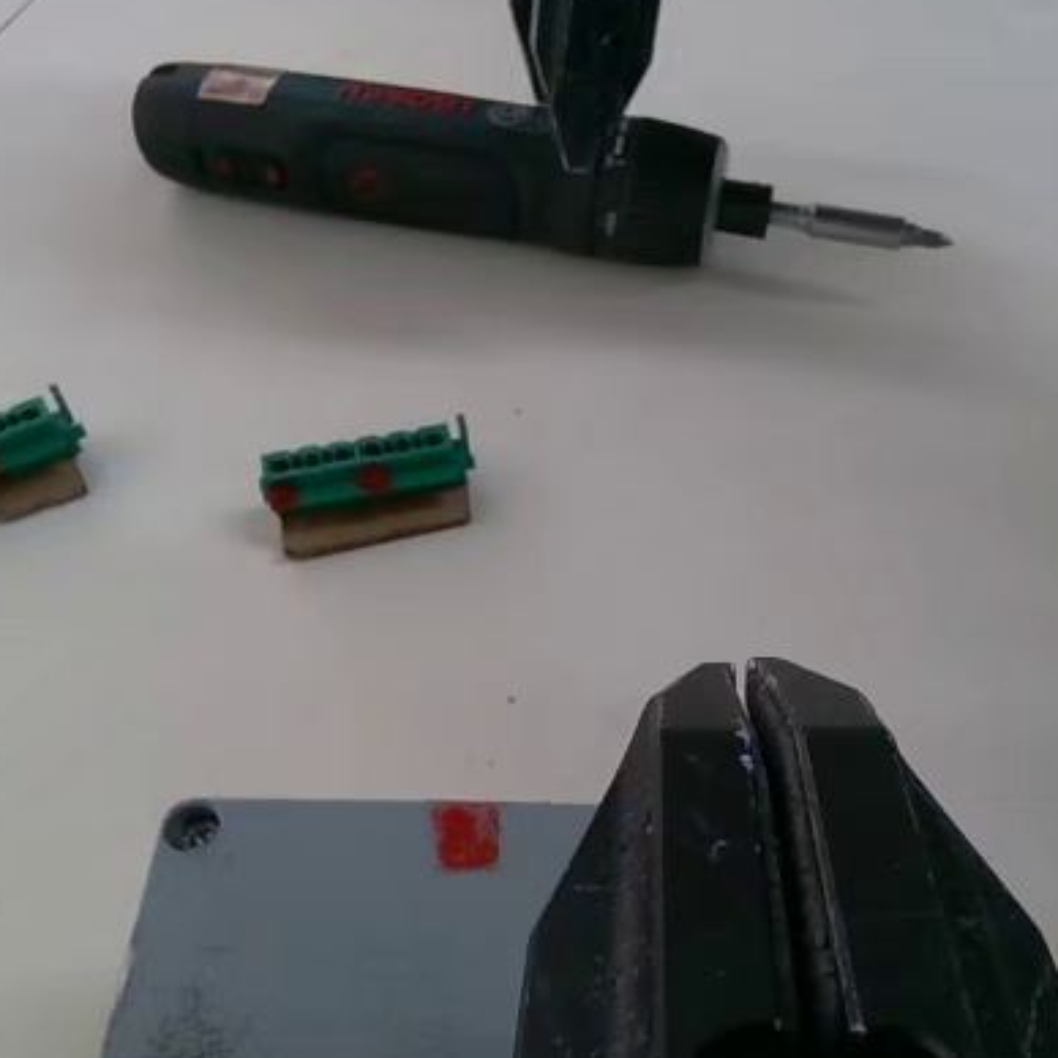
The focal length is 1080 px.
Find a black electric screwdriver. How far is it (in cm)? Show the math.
Position in the image: (369, 151)
Edge pixels: (134, 123), (921, 227)
Size in pixels = sqrt((921 - 134)**2 + (227 - 123)**2) = 794 px
Physical size ~ 22.8 cm
Depth = focal length * physical size / size in pixels = 1080 * 22.8 / 794 = 31.0 cm
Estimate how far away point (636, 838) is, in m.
0.069
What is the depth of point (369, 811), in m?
0.156
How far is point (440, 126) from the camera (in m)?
0.296
